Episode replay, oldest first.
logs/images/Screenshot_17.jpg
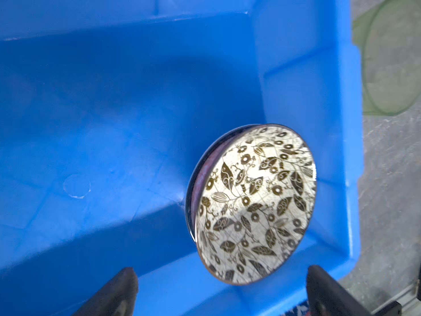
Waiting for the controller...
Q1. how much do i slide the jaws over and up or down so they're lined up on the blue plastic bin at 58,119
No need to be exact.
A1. 13 cm left and 5 cm up should do it.

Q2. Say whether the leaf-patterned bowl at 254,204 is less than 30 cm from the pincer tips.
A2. Yes.

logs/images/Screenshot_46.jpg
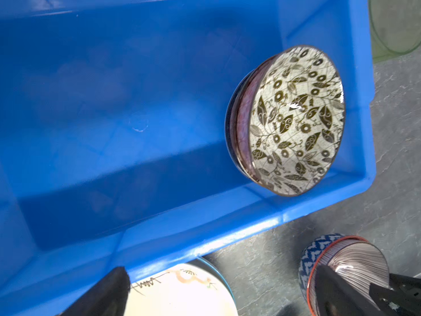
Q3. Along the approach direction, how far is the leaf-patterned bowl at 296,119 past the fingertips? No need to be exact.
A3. Still 15 cm.

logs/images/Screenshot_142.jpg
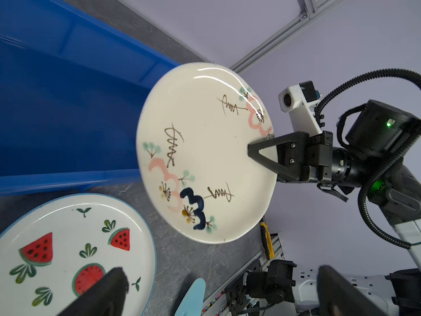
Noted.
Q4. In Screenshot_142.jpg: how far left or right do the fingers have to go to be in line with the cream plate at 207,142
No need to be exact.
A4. About 1 cm left.

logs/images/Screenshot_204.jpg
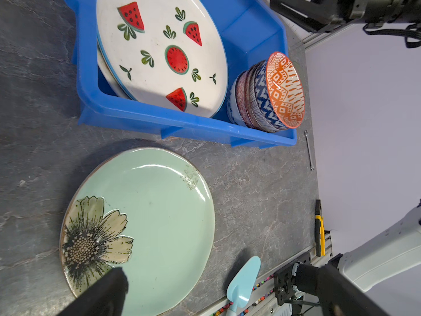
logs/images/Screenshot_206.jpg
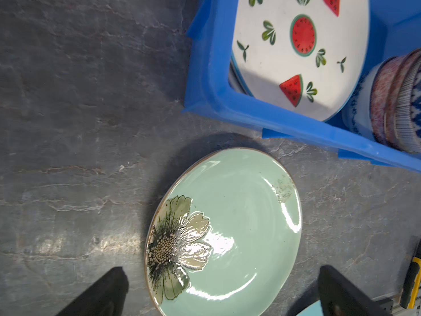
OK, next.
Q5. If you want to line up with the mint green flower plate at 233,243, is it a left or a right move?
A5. For the mint green flower plate at 233,243, it's right.

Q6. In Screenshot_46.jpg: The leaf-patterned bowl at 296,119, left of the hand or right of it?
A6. Confirmed: right.

